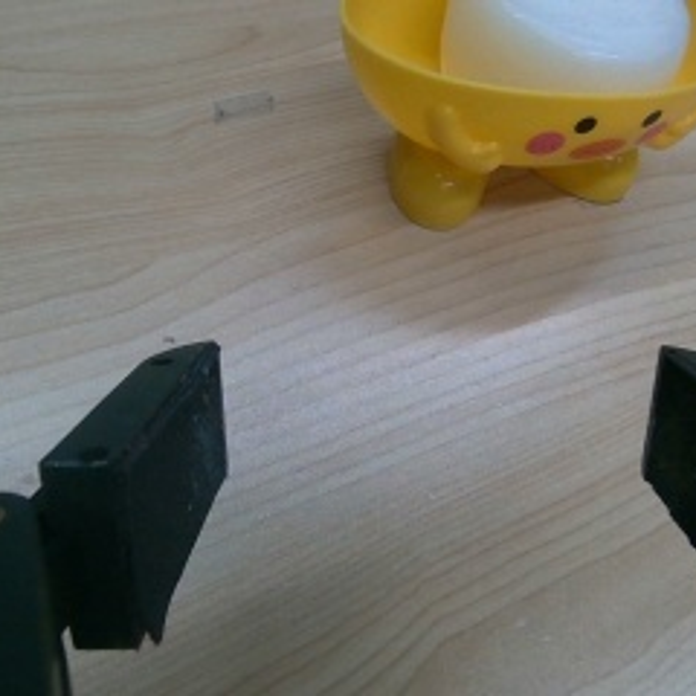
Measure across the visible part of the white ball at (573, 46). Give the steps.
True size ≈ 6.4 cm
Endpoints: (442, 46), (685, 46)
Apparent size = 685 - 442 = 243 px
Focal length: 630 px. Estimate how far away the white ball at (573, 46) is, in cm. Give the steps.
Distance from the camera = focal length · true size / apparent size = 630 · 6.4 / 243 = 16.6 cm
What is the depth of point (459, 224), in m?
0.200
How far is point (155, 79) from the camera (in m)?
0.212
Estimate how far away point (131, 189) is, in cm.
18.7
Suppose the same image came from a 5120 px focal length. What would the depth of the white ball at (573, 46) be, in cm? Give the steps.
Distance from the camera = focal length · true size / apparent size = 5120 · 6.4 / 243 = 134.8 cm
